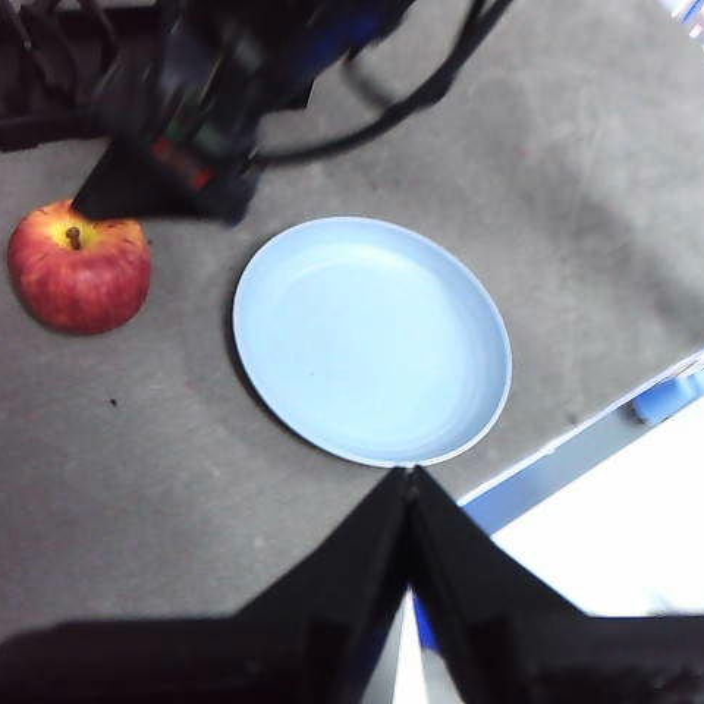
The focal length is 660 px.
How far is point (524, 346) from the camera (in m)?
0.522
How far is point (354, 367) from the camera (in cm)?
45.1
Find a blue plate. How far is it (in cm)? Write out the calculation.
Pixel: (374, 345)
Edge pixels: (251, 262), (493, 423)
Apparent size = sqrt((493 - 251)^2 + (423 - 262)^2) = 291 px
True size: about 19.5 cm
Distance = focal length * true size / apparent size = 660 * 19.5 / 291 = 44.2 cm
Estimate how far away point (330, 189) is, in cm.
53.2
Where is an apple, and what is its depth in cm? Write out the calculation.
Pixel: (81, 272)
Edge pixels: (59, 329), (92, 221)
Apparent size = sqrt((92 - 59)^2 + (329 - 221)^2) = 113 px
True size: about 6.4 cm
Distance = focal length * true size / apparent size = 660 * 6.4 / 113 = 37.4 cm
